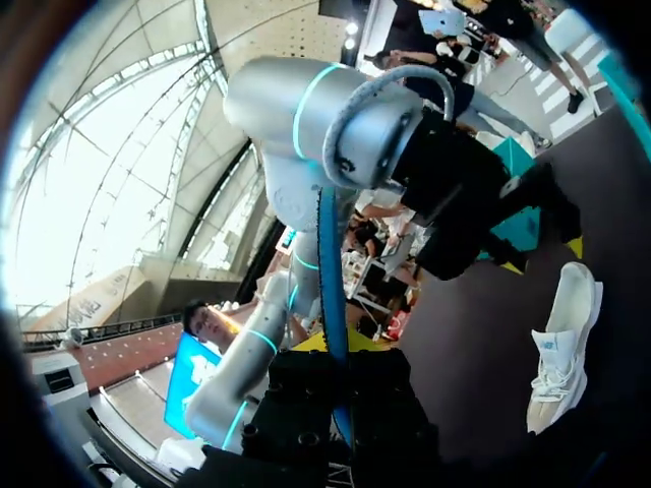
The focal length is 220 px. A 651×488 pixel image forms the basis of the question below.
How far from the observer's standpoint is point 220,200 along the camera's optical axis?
17.051ft

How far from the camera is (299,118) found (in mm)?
143

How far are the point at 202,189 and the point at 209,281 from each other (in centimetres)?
276.3

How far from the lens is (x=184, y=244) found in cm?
454.2

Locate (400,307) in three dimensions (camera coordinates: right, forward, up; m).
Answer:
(0.643, 2.182, -0.617)

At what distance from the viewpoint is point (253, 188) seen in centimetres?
628.0

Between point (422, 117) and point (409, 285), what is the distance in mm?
2466

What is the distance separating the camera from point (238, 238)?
254.17 inches

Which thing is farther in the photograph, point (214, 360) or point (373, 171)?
point (214, 360)

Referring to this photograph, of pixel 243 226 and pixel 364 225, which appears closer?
pixel 364 225

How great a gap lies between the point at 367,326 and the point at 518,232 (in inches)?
91.14

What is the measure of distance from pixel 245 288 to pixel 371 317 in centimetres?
577.2

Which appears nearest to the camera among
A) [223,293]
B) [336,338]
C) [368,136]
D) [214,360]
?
[336,338]

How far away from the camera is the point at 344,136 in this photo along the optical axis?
0.140m

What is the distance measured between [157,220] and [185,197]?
3.101ft

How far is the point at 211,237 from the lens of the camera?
5.398m

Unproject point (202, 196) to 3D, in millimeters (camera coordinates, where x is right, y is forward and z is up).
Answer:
(-3594, 4656, 1397)

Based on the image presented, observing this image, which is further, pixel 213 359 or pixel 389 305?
pixel 389 305

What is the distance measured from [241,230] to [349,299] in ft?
16.820

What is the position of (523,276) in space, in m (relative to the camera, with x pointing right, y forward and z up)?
(0.449, 0.381, -0.064)

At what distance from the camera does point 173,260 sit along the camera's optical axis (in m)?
4.239

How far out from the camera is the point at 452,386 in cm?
42.9

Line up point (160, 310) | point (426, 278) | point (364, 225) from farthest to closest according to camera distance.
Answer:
point (160, 310)
point (364, 225)
point (426, 278)
